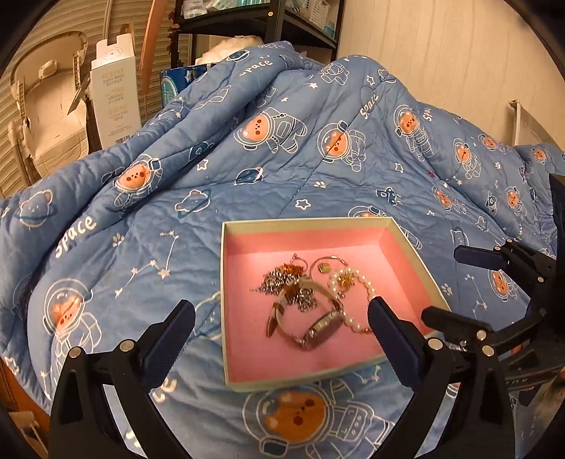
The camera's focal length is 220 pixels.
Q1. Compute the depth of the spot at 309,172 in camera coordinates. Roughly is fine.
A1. ~0.36 m

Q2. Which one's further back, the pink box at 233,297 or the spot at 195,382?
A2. The pink box at 233,297

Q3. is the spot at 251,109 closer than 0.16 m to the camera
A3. Nope

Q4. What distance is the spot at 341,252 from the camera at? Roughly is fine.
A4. ~0.26 m

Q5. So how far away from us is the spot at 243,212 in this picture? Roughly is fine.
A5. ~0.29 m

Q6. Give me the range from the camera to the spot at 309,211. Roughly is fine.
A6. ~0.31 m

